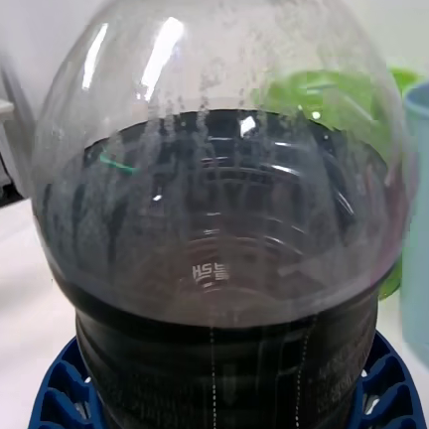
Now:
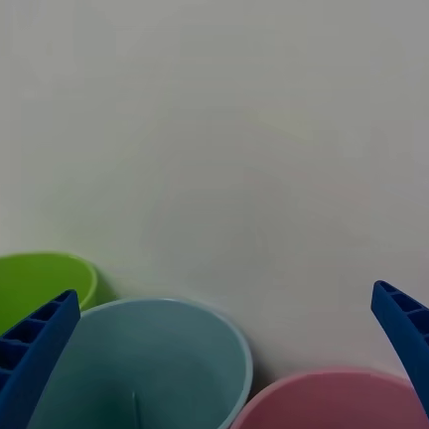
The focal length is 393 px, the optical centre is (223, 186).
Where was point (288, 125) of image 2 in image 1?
out of view
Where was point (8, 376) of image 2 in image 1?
on the gripper
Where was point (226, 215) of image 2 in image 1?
out of view
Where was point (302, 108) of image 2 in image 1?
out of view
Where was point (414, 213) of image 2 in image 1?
out of view
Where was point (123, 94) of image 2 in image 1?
out of view
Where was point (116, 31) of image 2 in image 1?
out of view
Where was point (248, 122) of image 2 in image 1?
out of view
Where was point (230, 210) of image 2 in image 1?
out of view
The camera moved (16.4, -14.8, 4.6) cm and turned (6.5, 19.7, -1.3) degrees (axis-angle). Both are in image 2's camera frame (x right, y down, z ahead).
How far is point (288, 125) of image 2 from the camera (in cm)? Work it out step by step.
Same point in image 1: out of view, so can't triangulate
Estimated depth ≈ 27.0 cm
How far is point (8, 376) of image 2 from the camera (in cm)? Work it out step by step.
Same point in image 1: it moves with the camera, so can't triangulate
Estimated depth ≈ 9.3 cm
